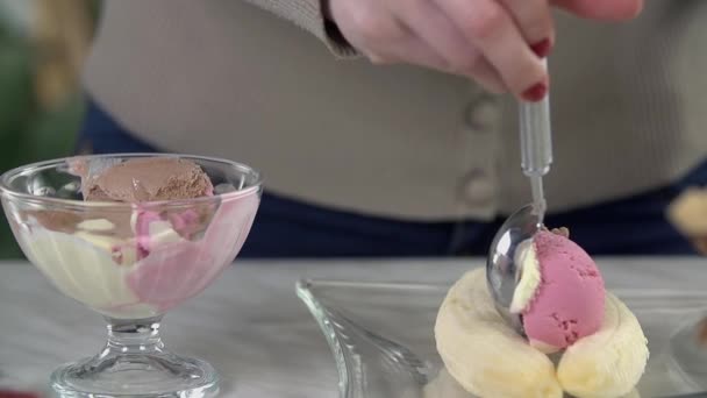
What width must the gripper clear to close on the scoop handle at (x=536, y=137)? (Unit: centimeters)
Maybe 1.4 cm.
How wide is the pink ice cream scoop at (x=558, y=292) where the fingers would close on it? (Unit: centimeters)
Maybe 3.9 cm.
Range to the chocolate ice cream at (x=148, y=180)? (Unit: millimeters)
Looks like 703 mm.
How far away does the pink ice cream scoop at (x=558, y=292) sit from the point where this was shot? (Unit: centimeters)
69.0 cm from the camera.
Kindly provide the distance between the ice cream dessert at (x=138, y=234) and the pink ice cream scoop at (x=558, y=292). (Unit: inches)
Best guess: 7.2 in.
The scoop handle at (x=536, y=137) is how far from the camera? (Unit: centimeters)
About 72.5 cm.
